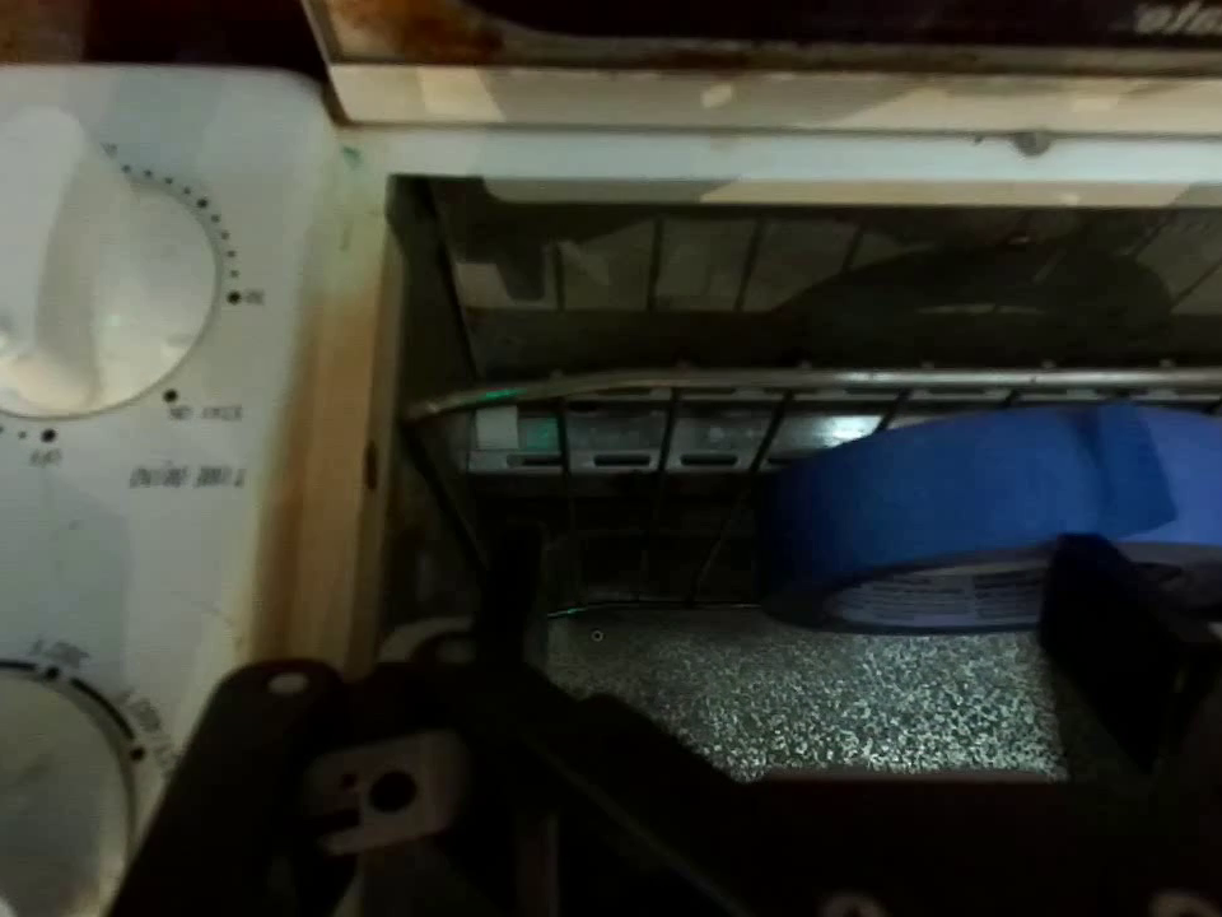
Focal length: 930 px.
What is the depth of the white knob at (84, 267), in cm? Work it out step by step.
True span ≈ 3.7 cm
Edge pixels: (33, 415), (119, 170)
Span in pixels = √((119 − 33)² + (415 − 170)²) = 260 px
Distance = focal length × true span / span in pixels = 930 × 3.7 / 260 = 13.2 cm
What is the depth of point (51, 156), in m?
0.126
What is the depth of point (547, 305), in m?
0.226
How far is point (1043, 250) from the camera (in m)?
0.204
